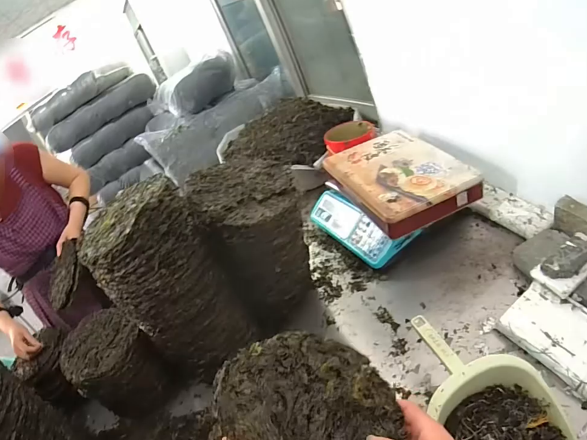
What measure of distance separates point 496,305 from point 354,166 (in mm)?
507

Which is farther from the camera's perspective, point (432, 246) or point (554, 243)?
point (432, 246)

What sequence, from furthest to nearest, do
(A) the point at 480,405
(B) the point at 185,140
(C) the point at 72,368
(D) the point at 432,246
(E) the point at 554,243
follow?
(B) the point at 185,140 → (D) the point at 432,246 → (E) the point at 554,243 → (C) the point at 72,368 → (A) the point at 480,405

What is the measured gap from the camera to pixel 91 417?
0.727 m

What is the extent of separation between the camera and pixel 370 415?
32.8 centimetres

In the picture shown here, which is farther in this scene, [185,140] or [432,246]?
[185,140]

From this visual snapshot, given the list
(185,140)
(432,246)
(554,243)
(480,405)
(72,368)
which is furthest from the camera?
(185,140)

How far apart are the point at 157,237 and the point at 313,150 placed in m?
0.870

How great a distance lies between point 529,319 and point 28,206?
4.221 ft

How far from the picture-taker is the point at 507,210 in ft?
2.917

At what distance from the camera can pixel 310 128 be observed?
135.8cm

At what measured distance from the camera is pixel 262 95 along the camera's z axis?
72.52 inches

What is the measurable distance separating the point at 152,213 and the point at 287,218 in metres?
0.239

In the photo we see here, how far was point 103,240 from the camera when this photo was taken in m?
0.527

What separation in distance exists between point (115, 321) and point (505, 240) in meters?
0.955

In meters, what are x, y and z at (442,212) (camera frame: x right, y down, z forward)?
(0.341, -0.029, 0.816)

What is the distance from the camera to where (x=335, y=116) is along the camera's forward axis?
56.22 inches

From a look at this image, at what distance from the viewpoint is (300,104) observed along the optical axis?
144.4cm

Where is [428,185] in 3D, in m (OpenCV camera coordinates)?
(0.310, -0.088, 0.824)

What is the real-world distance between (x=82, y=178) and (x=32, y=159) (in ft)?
0.619

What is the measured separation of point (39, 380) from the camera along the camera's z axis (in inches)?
27.39

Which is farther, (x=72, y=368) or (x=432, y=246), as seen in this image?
(x=432, y=246)

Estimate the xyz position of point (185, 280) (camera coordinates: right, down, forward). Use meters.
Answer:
(-0.177, 0.098, 0.593)
